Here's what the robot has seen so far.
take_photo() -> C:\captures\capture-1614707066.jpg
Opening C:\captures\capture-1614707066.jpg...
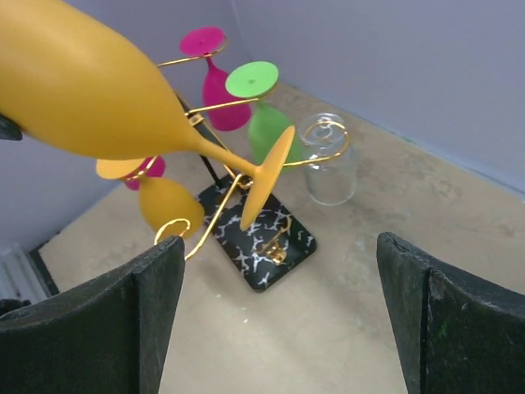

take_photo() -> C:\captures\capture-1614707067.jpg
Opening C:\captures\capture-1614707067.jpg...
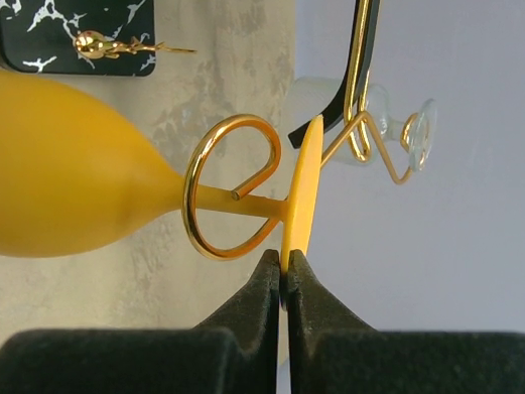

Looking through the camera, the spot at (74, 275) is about 41 cm away.
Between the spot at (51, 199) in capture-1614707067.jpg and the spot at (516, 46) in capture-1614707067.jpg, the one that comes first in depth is the spot at (51, 199) in capture-1614707067.jpg.
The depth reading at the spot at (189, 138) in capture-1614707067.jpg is 49 cm.
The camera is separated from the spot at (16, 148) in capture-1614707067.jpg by 14 cm.
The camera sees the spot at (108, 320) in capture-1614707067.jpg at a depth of 45 cm.
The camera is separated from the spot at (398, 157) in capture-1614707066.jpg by 72 cm.
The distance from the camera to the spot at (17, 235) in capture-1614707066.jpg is 85 cm.
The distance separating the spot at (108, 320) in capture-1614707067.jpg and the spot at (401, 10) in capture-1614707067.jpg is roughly 55 cm.
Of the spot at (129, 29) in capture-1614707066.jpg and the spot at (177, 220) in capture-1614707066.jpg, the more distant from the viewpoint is the spot at (129, 29) in capture-1614707066.jpg.
